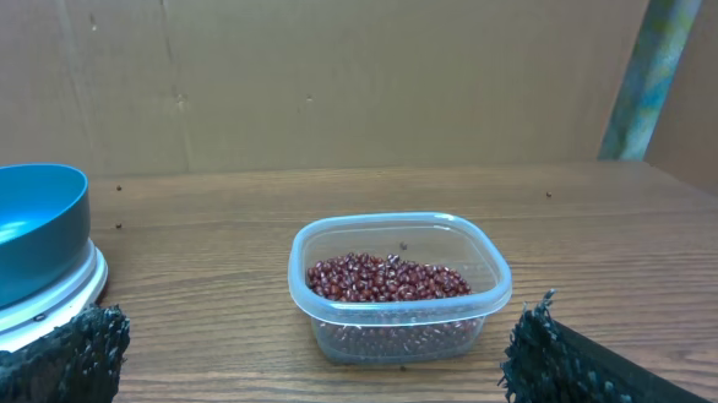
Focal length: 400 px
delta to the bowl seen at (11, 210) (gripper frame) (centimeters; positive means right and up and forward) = -31.2, -11.5, 27.3
